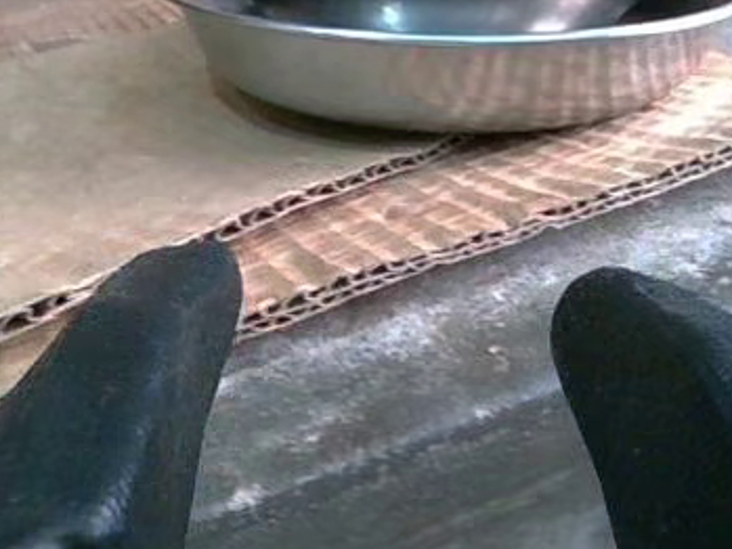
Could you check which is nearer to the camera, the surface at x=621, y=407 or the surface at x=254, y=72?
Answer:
The surface at x=621, y=407
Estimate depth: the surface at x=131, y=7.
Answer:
~394 mm
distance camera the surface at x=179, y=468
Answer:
~79 mm
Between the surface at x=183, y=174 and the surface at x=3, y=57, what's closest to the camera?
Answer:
The surface at x=183, y=174
